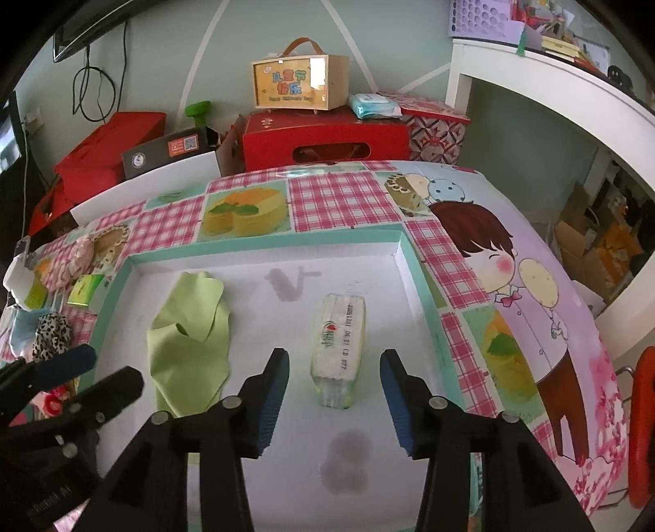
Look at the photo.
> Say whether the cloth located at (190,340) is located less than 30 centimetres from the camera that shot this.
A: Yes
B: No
A
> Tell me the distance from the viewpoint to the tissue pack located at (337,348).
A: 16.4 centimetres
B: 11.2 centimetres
B
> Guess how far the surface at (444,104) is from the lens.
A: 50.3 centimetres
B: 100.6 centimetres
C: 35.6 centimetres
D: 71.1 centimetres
A
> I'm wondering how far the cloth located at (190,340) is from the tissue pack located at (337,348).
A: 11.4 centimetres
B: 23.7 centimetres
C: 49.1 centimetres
A
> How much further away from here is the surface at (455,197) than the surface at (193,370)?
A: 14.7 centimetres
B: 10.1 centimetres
A
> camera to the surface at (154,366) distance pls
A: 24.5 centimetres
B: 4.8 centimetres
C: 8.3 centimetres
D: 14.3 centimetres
D
